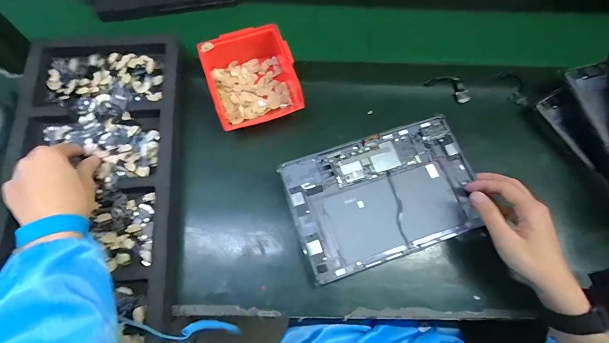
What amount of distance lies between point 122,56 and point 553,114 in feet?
2.142

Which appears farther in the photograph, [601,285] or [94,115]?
[94,115]

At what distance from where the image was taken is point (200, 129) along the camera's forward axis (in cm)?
49.4

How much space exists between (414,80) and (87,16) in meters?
0.553

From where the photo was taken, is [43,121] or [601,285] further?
[43,121]

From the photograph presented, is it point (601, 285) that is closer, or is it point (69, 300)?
point (69, 300)

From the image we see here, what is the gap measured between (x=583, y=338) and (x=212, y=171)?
0.487m

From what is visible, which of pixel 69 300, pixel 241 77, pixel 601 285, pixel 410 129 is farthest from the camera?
pixel 241 77

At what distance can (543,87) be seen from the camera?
0.450 metres

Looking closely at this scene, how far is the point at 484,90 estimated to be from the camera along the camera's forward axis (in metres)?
0.483

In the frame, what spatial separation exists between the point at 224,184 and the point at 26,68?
0.345 metres

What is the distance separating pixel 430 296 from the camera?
412 mm

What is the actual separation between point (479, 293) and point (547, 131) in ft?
0.835

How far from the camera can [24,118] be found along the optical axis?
45.9 cm

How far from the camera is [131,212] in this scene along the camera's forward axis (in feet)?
1.413

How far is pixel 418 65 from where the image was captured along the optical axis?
495 mm

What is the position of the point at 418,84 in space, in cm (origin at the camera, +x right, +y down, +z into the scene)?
(18.1, -13.8, 50.5)

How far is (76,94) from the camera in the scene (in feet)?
1.561

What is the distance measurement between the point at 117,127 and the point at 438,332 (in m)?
0.564

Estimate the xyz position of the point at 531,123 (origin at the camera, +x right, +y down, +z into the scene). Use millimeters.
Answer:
(331, -70, 462)

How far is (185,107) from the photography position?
48.5 centimetres

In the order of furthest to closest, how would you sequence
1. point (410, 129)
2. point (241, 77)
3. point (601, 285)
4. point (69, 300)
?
point (241, 77), point (410, 129), point (601, 285), point (69, 300)

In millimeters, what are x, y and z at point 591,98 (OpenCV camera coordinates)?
(383, -98, 424)
